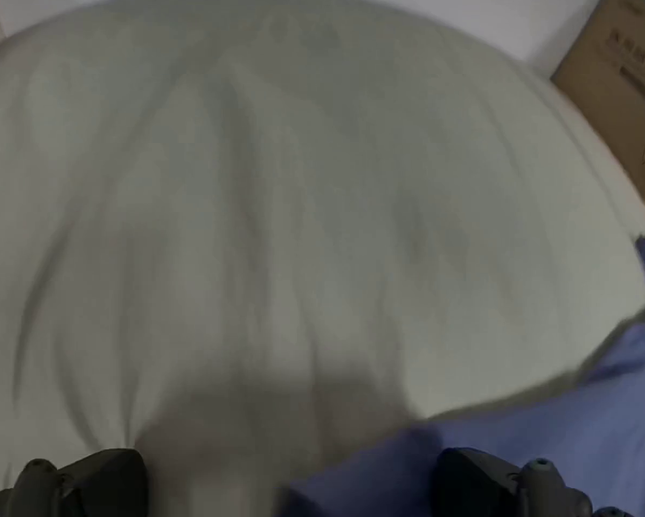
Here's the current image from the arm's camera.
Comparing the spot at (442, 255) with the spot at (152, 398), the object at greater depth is the spot at (442, 255).
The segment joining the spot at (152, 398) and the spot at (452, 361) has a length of 4.0 inches.
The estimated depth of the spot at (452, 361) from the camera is 3.9 inches.
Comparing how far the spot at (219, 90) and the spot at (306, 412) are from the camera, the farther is the spot at (219, 90).
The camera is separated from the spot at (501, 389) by 3.9 inches.
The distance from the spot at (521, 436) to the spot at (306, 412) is 3.5 inches.
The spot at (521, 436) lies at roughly 3.6 inches from the camera.
